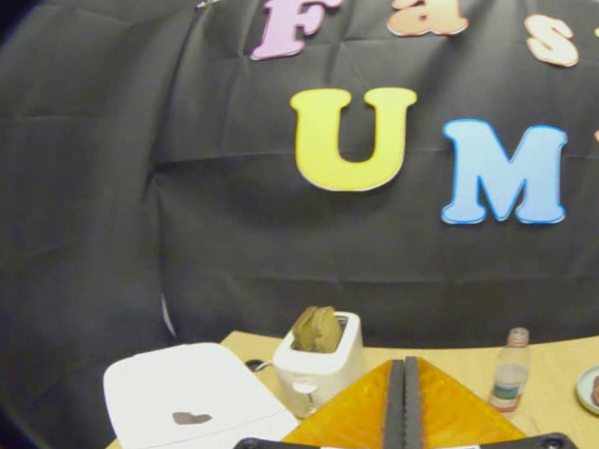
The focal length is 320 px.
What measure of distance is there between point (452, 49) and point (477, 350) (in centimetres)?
101.9

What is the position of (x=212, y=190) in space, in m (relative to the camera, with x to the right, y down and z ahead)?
(-0.294, -0.122, 0.993)

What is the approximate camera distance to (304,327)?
23.96 inches

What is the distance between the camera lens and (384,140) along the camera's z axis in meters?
0.808

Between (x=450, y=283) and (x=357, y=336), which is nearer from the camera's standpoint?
(x=357, y=336)

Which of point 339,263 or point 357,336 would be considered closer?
point 357,336

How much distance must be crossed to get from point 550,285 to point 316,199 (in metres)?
0.761

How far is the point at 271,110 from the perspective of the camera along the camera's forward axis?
2.993ft

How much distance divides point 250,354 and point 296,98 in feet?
2.846

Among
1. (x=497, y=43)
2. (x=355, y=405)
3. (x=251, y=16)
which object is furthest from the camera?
(x=251, y=16)

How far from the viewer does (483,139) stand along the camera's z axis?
0.705 meters

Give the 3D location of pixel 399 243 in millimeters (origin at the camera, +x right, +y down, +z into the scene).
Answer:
(277, 62, 830)

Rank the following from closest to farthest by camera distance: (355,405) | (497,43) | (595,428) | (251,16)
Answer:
1. (355,405)
2. (595,428)
3. (497,43)
4. (251,16)

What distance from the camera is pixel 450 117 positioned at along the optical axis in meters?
0.735

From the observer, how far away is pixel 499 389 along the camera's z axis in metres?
0.396

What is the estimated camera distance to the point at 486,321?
75.4 cm

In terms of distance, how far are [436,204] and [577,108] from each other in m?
0.572

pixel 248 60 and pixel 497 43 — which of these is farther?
pixel 248 60

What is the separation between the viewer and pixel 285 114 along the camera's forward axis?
89.7 centimetres

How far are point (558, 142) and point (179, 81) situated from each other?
1.324 metres

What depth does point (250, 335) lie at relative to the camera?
96.9 centimetres

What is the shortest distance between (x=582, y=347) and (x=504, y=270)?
376 mm

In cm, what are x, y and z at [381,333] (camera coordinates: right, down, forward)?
(23.4, 38.4, 88.0)
